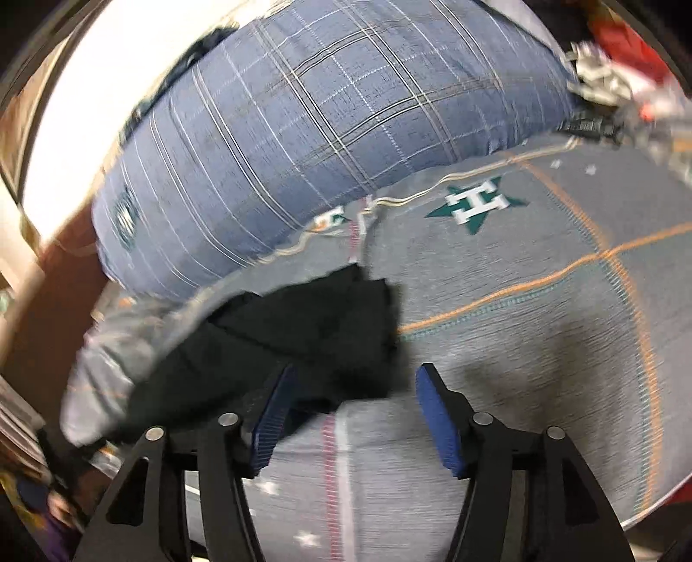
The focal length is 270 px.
Does the spot at (190, 197) fall at a range of less than 9 inches from the camera? Write 1 for yes and 0 for no.
0
If I'm looking through this camera, how far away is the spot at (568, 300)? Report lengths in inches. Answer in a sentence.
The camera sees the spot at (568, 300) at a depth of 5.7 inches.
So how far away from us is the spot at (325, 482) in this picture? Report lengths in inches. Answer in a sentence.
In this image, the depth of the spot at (325, 482) is roughly 6.6 inches.
How distant is the spot at (397, 318) from the spot at (568, 300)? Report lengths in inches. Answer in a sentence.
The spot at (568, 300) and the spot at (397, 318) are 5.5 inches apart.
Tell me how far it is between the spot at (364, 504) and the spot at (190, 197). Report lengths in inches. Answer in a sentence.
The spot at (190, 197) lies at a distance from the spot at (364, 504) of about 23.2 inches.
Please estimate how far the spot at (344, 262) lies from the spot at (148, 195). Report lengths in inches. Answer in a sentence.
Measured in 3D, the distance from the spot at (344, 262) to the spot at (148, 195) is 21.3 inches.
From this vantage point, how far off is the spot at (397, 318)? Report lengths in inches. Answer in a sentence.
The camera is separated from the spot at (397, 318) by 8.6 inches.
What distance separates the spot at (148, 195) from the camera? Report lengths in inches. Answer in a sentence.
By my estimate, the spot at (148, 195) is 18.1 inches from the camera.
